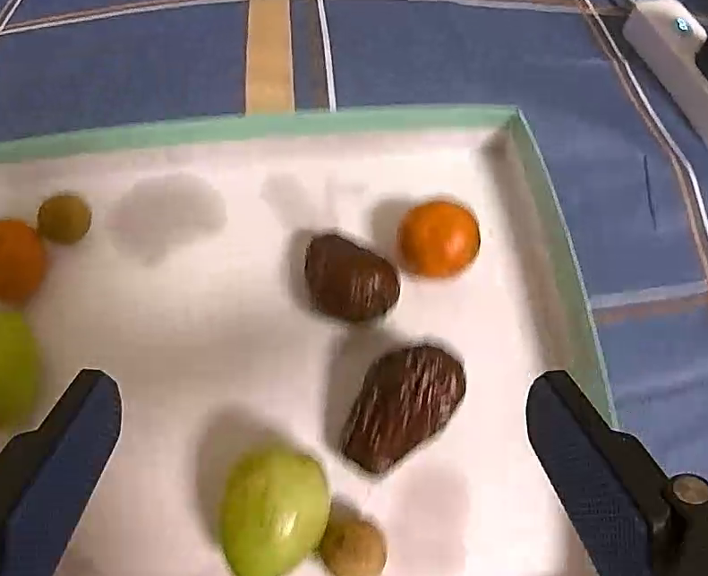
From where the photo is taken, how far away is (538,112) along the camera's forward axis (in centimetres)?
28.7

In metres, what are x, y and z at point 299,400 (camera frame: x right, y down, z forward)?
(-0.022, 0.046, 0.219)

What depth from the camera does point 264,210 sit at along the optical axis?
0.255m

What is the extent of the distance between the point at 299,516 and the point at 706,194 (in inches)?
10.88

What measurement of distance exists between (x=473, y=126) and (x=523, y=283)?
8.1cm

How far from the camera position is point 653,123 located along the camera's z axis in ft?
0.963

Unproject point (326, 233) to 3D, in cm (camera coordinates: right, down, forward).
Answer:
(-1.2, -2.3, 23.2)

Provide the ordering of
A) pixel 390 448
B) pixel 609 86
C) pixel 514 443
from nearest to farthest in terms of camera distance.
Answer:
pixel 390 448
pixel 514 443
pixel 609 86

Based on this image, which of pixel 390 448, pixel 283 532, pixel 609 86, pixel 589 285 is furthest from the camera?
pixel 609 86

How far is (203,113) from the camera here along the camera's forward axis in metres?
0.273

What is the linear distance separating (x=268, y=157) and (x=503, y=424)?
6.54 inches

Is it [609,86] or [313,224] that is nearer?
[313,224]

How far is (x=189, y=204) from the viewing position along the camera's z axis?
0.837 ft

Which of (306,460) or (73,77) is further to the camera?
(73,77)

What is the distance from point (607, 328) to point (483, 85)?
0.498 ft

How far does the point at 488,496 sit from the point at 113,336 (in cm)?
17.2

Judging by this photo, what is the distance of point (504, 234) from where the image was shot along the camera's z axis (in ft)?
0.839

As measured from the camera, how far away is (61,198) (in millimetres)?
229

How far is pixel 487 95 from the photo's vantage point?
0.950 ft

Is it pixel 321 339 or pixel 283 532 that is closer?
pixel 283 532

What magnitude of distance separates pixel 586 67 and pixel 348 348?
0.777ft

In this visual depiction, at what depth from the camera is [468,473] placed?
0.209m

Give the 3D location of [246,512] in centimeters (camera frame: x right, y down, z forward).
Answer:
(-3.4, 7.4, 16.7)
